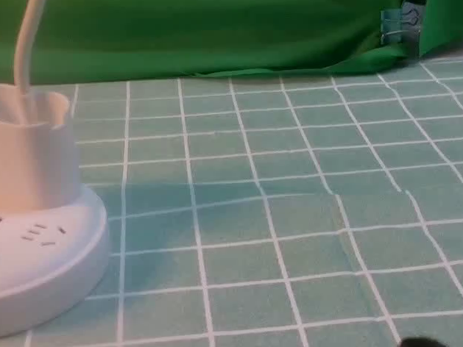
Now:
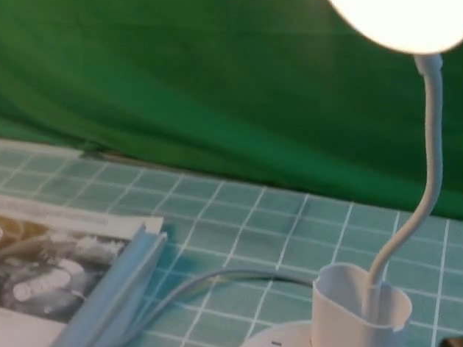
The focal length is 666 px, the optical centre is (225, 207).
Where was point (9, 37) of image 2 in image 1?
out of view
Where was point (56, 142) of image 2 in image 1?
out of view
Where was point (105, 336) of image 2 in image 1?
out of view
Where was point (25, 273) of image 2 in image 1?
out of view
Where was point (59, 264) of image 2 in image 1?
out of view
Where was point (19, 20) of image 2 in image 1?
out of view
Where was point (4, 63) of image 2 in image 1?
out of view
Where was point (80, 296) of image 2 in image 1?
out of view
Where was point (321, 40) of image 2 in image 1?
out of view
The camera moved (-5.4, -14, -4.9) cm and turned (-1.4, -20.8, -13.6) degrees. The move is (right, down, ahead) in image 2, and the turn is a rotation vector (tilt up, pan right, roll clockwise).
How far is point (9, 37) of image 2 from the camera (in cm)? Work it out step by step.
In image 1: out of view, so can't triangulate
Estimated depth ≈ 78.5 cm
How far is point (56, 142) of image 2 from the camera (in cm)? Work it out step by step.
In image 1: out of view, so can't triangulate
Estimated depth ≈ 82.4 cm
